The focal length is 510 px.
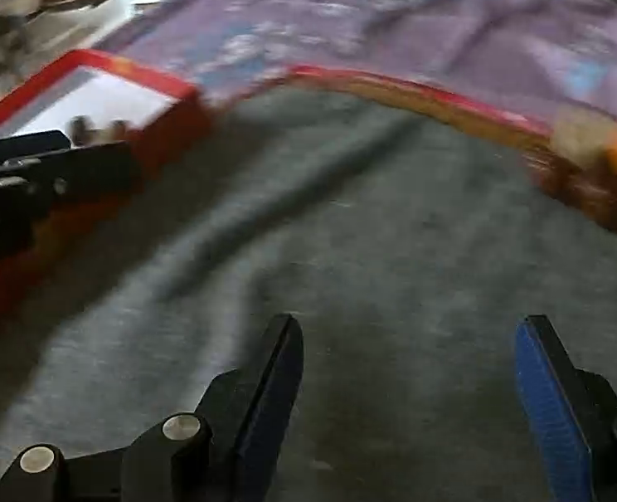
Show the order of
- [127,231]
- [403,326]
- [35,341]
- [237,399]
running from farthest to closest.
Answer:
[127,231] > [35,341] > [403,326] > [237,399]

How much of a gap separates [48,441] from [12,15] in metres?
3.598

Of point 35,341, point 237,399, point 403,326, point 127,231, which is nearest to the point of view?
point 237,399

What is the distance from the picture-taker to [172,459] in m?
0.073

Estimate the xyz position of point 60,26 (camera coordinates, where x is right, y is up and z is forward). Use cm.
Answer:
(-194.1, 158.2, 325.5)

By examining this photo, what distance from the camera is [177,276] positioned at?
0.241 metres

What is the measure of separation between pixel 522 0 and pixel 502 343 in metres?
0.279

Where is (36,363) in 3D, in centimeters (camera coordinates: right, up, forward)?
(-13.9, -5.9, 22.9)

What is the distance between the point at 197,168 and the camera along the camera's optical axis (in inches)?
11.52

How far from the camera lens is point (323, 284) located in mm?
218

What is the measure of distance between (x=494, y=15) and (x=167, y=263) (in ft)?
0.921

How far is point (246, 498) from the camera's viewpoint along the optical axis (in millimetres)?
73

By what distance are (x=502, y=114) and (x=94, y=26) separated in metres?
3.432

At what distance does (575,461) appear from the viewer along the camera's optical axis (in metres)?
0.068

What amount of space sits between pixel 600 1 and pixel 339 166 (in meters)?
0.238

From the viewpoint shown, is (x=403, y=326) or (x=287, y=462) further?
(x=403, y=326)

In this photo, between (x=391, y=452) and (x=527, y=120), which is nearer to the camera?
(x=391, y=452)

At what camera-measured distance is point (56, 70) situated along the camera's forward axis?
17.85 inches

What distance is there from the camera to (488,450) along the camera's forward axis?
155 mm

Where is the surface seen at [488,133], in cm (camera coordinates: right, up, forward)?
(9.0, 5.9, 24.2)

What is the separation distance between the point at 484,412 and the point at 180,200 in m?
0.193

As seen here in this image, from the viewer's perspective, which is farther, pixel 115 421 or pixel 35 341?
pixel 35 341

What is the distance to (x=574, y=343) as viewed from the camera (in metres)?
0.168
